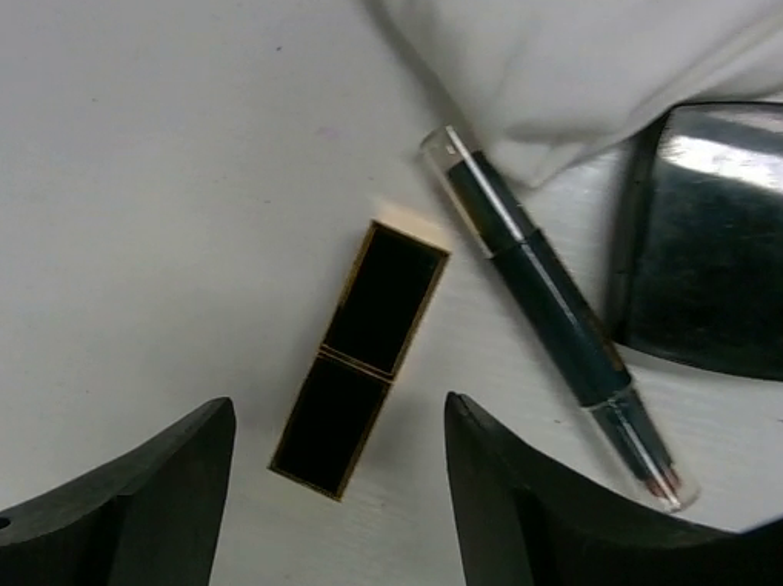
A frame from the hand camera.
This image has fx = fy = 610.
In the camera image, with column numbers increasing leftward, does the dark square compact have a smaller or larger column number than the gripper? smaller
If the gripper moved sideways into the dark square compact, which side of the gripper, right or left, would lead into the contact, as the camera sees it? right
